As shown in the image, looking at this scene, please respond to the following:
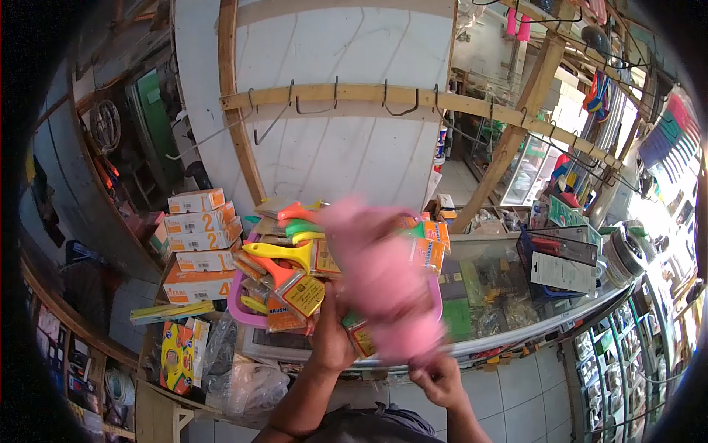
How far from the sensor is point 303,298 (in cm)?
34.0

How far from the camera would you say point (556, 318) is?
47.7 centimetres

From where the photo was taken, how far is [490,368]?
1.06 meters

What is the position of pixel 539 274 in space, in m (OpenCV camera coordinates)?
(0.474, 0.131, 0.479)

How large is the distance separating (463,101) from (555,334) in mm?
1436

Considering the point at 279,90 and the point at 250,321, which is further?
the point at 279,90

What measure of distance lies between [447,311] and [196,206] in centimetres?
84.0

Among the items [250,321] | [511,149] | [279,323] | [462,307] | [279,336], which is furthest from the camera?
[462,307]

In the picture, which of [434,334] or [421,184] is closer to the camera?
[434,334]

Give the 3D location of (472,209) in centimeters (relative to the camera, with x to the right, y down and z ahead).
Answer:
(35.2, -5.6, 69.3)

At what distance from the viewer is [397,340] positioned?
0.805 ft

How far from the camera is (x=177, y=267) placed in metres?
0.54

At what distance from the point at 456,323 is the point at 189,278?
0.84 meters

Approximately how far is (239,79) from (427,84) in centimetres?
44.0

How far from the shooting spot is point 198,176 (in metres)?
0.60

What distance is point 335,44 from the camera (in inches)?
14.36

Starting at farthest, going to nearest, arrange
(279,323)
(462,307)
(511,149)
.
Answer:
(462,307) → (511,149) → (279,323)

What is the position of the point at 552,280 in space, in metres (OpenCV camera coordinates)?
(0.518, 0.151, 0.459)

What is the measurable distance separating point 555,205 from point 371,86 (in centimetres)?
61.9

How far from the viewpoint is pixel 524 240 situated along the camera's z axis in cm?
61.3

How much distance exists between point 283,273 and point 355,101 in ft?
1.25

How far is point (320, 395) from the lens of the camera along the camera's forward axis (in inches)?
10.64

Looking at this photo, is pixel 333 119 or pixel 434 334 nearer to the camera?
pixel 434 334
